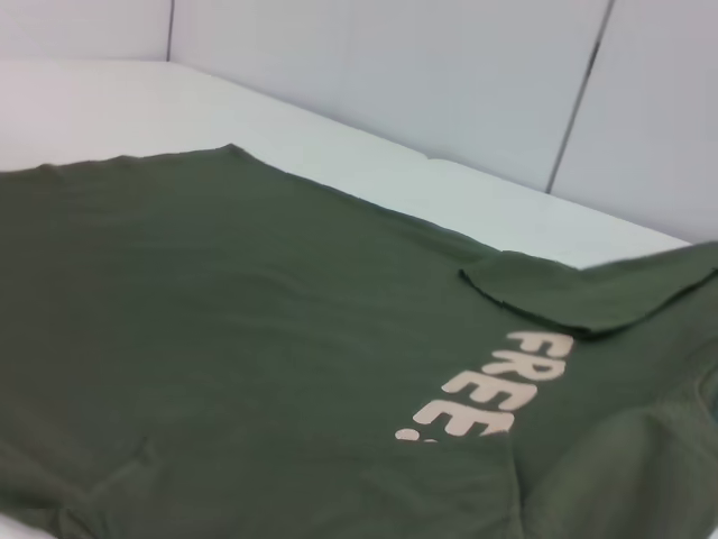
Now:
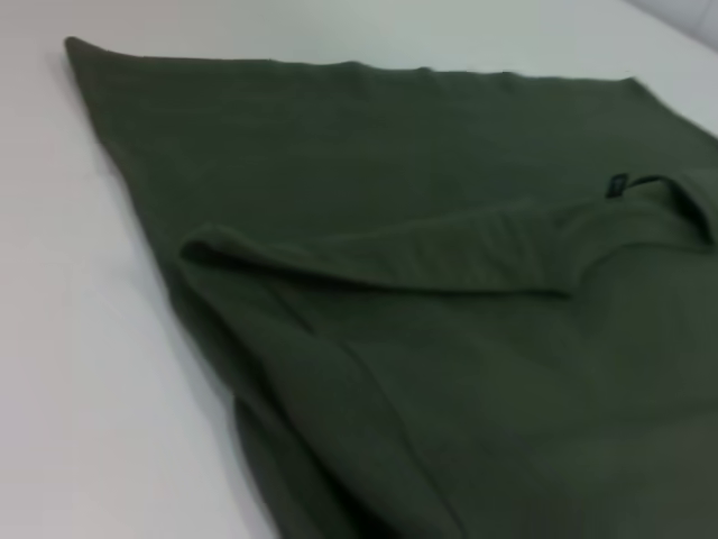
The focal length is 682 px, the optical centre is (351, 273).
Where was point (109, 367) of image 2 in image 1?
out of view
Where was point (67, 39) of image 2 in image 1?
out of view
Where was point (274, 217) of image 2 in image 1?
out of view
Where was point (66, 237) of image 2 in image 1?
out of view
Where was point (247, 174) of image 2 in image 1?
out of view
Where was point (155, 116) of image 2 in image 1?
out of view
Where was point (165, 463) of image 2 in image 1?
out of view
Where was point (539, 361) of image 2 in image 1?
[169, 338]
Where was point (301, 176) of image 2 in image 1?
out of view
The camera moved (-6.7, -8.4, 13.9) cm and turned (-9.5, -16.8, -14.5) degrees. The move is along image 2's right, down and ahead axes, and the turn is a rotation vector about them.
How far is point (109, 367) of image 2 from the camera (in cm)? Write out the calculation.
Match in image 1: out of view, so can't triangulate
Depth ≈ 24.7 cm
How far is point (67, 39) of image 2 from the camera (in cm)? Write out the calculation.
Match in image 1: out of view, so can't triangulate
Depth ≈ 42.2 cm
